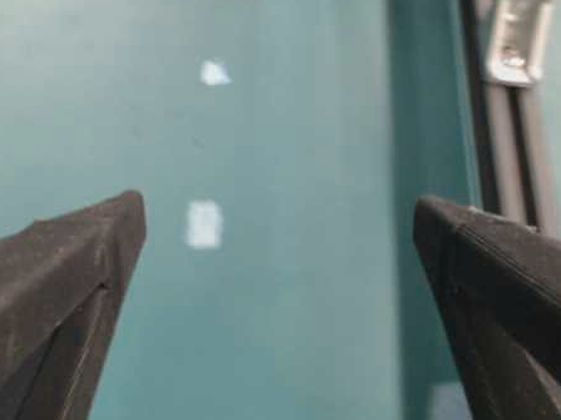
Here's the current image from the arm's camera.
- depth to the spot at 309,202: 12 inches
- proximity winner the spot at 313,413 vs the spot at 404,136: The spot at 313,413
- the spot at 394,181 distance from lens: 12 inches
- depth of the spot at 310,11: 14 inches
- range to the spot at 123,342: 11 inches
- the spot at 417,188 depth (from camera): 12 inches
